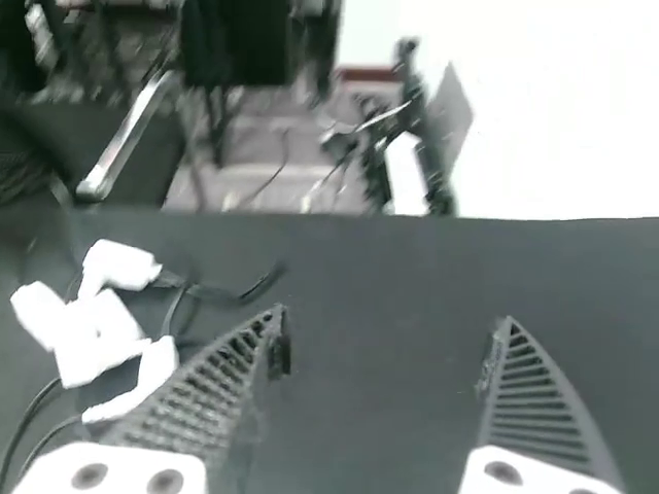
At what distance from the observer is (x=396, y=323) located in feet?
1.328

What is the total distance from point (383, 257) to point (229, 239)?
149 mm

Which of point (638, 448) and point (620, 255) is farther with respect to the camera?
point (620, 255)

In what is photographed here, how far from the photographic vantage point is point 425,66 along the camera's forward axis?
1.279 metres

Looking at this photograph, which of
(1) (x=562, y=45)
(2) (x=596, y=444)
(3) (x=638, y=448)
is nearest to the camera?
(2) (x=596, y=444)

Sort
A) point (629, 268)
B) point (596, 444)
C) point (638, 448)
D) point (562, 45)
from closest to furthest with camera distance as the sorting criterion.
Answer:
point (596, 444), point (638, 448), point (629, 268), point (562, 45)

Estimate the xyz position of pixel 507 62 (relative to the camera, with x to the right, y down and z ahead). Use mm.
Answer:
(349, -344, 896)

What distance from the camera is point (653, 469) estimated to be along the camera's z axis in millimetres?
349

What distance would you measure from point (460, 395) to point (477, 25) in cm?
88.4

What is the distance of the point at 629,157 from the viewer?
629mm

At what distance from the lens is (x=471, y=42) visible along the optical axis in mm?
1028

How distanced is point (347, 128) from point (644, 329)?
1395mm

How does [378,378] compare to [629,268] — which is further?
[629,268]

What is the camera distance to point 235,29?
53.20 inches

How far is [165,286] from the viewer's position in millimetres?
414

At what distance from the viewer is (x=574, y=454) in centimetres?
7.9

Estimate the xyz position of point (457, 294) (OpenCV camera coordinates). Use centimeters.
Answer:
(12.1, 4.8, 42.4)

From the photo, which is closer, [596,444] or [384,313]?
[596,444]

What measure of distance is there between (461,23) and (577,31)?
404 mm

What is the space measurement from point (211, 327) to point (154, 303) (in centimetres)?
5.6

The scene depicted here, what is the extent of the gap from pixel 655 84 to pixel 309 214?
0.476m

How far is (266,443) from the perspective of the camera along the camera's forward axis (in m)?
0.345

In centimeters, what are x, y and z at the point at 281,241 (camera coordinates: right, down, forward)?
(-4.1, -0.1, 44.9)
